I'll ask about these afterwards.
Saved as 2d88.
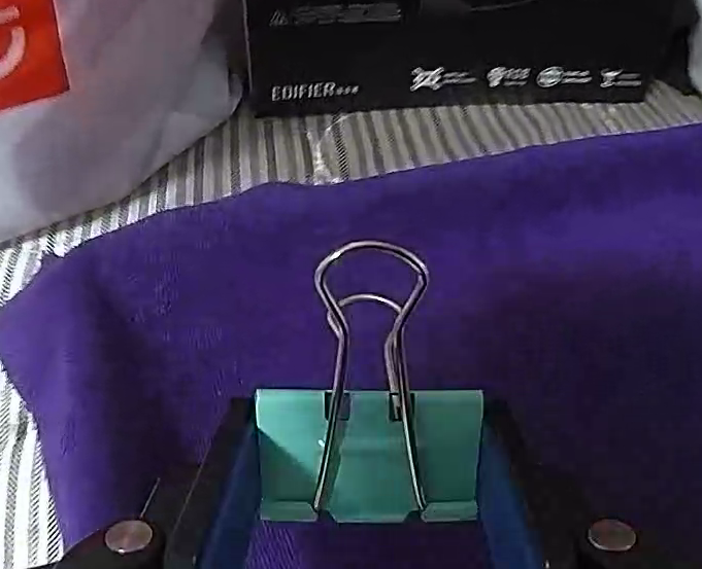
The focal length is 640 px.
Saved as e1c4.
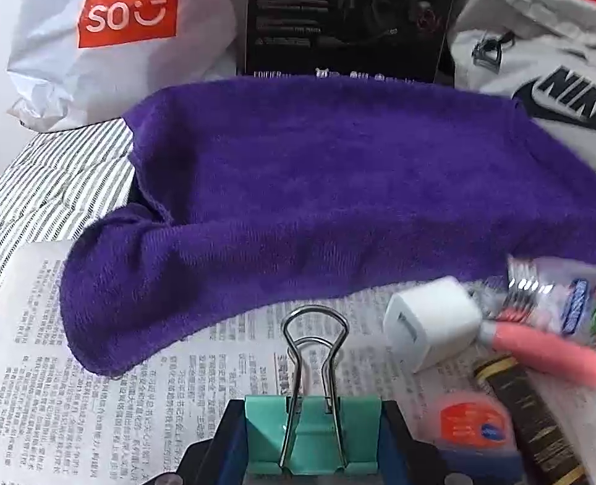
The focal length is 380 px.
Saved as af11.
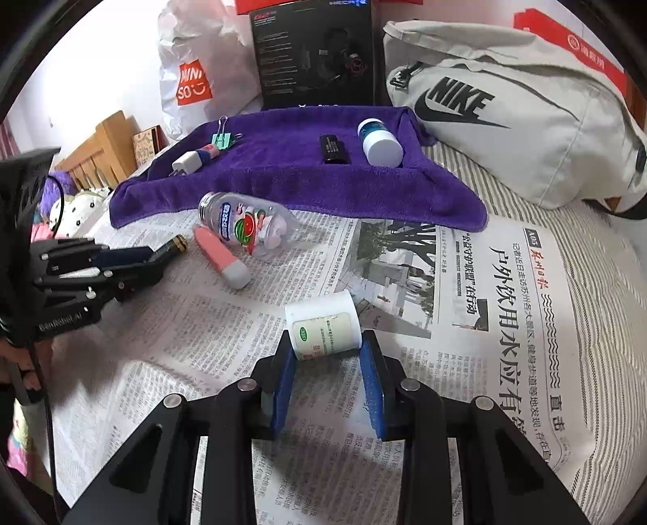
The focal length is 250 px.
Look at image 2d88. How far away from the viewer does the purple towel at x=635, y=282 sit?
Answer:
Around 0.225 m.
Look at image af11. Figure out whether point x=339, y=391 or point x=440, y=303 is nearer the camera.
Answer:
That's point x=339, y=391.
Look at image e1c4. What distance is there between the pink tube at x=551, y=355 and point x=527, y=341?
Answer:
About 0.014 m apart.
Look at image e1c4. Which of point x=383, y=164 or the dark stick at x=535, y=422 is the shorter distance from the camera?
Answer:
The dark stick at x=535, y=422 is closer to the camera.
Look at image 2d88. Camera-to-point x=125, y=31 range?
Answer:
The depth is 0.188 m.
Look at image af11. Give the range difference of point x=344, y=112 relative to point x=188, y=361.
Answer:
My estimate is 0.178 m.
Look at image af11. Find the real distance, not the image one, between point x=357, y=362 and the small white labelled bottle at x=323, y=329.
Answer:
The distance is about 0.032 m.
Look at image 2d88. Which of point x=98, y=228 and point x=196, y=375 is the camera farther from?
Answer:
Point x=98, y=228, I'd say.
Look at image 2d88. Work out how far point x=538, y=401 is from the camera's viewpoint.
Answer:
It's 0.196 m away.
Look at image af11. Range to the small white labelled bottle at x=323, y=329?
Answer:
I'd say 0.103 m.
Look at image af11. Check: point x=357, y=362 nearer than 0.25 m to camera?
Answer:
yes
